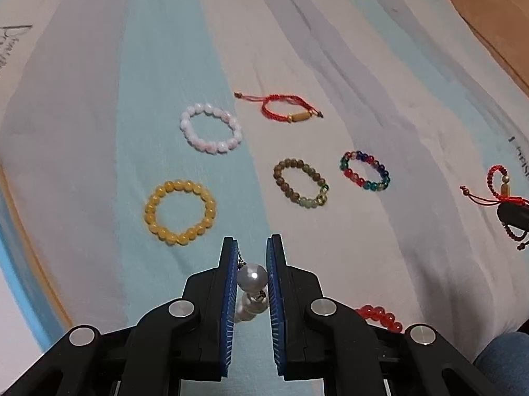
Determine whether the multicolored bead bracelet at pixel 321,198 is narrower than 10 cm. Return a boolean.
true

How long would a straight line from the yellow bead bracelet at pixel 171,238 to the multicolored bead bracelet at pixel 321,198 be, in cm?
16.2

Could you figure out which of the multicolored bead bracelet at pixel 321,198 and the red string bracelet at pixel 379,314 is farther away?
multicolored bead bracelet

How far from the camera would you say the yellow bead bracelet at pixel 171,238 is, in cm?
27.1

